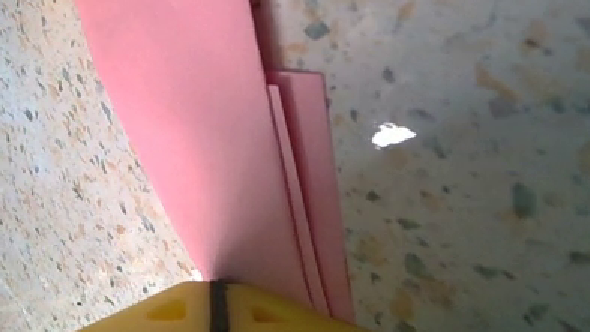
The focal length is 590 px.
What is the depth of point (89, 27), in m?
0.10
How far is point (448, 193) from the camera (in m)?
0.06
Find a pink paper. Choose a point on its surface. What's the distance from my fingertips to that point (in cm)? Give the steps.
Where the fingertips would meet: at (224, 314), depth ≈ 9.3 cm
Pink paper: at (301, 89), depth ≈ 6.9 cm
Ahead = object depth - fingertip depth = 6.9 - 9.3 = -2.4 cm
Right of the fingertips ≈ 0.9 cm
Down from the fingertips ≈ -3.5 cm
Straight-line distance = √(ahead² + right² + down²) = √((-2.4)² + 0.9² + (-3.5)²) = 4.3 cm
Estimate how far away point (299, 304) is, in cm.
8.0
